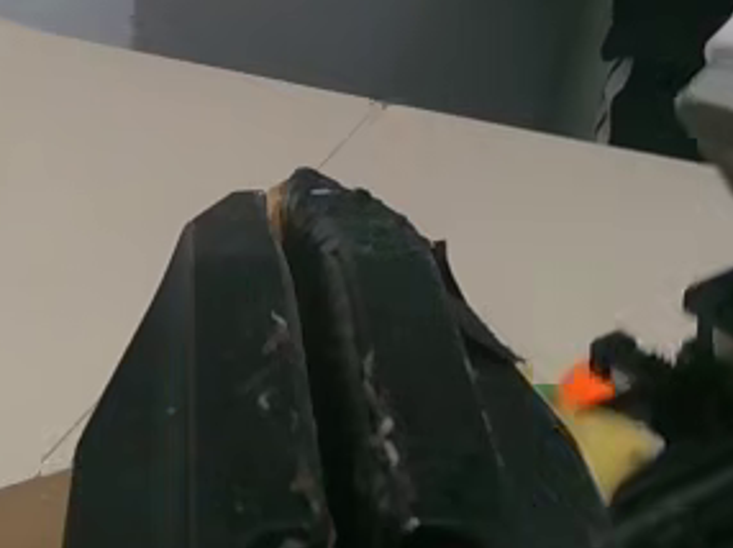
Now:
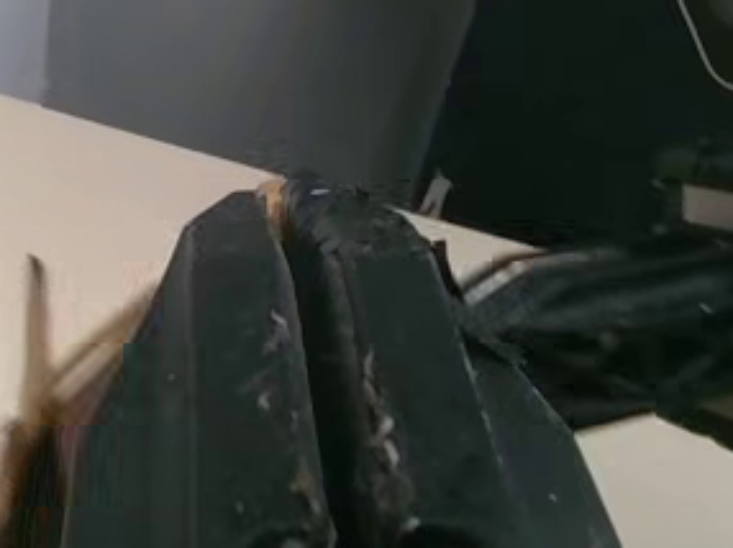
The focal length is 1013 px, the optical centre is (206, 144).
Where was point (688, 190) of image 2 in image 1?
moved
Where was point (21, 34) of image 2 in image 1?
out of view
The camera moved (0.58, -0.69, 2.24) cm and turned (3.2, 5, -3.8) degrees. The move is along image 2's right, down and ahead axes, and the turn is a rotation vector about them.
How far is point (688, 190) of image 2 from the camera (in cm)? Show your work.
In image 1: it moved, so can't triangulate
Estimated depth ~ 18.3 cm
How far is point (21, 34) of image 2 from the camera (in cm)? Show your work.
In image 1: out of view, so can't triangulate
Estimated depth ~ 104.3 cm
